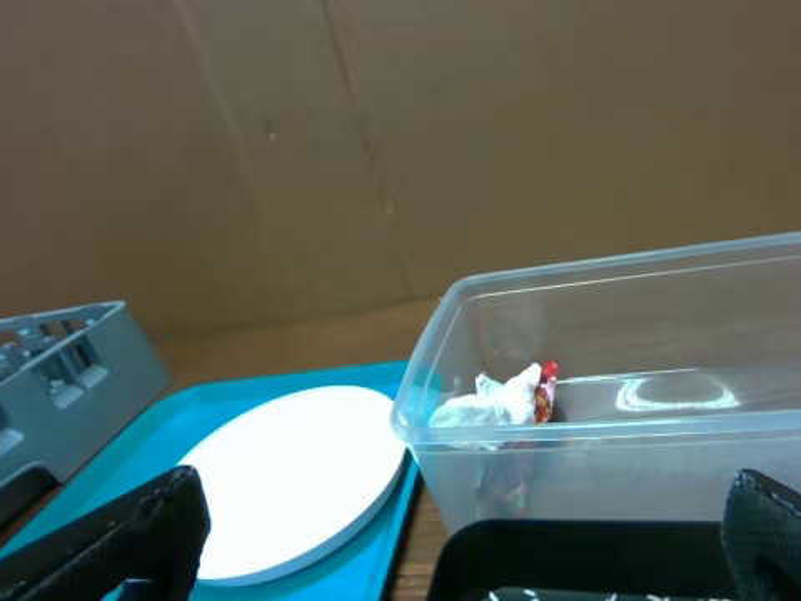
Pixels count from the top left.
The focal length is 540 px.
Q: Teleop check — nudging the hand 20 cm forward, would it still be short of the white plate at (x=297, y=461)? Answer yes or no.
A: yes
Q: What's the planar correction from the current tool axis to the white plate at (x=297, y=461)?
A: 12.8 cm to the left and 21.6 cm down
